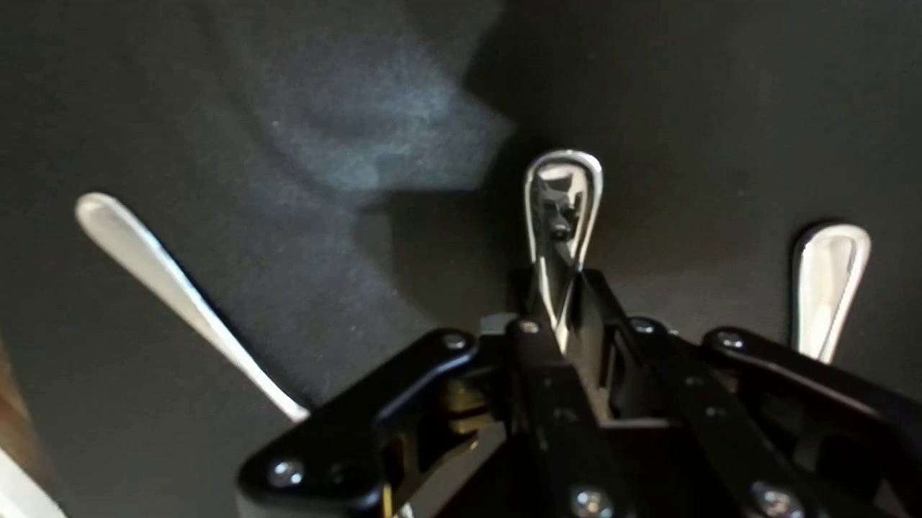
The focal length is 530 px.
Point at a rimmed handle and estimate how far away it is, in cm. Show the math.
Pixel: (828, 280)
Endpoints: (790, 276), (853, 298)
Size in the image = sqrt((853 - 790)^2 + (298 - 276)^2) = 67 px
Physical size ≈ 2.3 cm
Depth = focal length * physical size / size in the image = 530 * 2.3 / 67 = 18.2 cm
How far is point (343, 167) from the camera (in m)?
0.18
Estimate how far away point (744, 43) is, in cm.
16.0
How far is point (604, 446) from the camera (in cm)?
8.0
